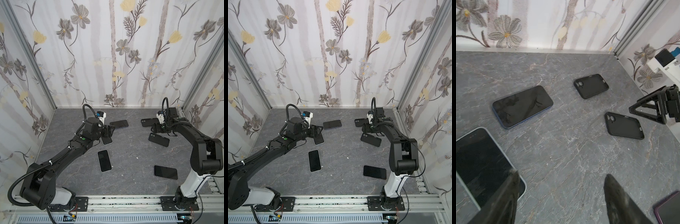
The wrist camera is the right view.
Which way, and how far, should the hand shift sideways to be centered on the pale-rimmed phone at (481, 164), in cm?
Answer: For the pale-rimmed phone at (481, 164): 14.3cm to the left.
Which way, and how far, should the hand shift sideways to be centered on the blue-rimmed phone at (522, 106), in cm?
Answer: For the blue-rimmed phone at (522, 106): 9.4cm to the left.
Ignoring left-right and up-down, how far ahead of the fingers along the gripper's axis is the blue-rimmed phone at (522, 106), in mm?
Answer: Something like 235mm.
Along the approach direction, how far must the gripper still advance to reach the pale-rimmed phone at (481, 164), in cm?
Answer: Around 11.0cm to go.
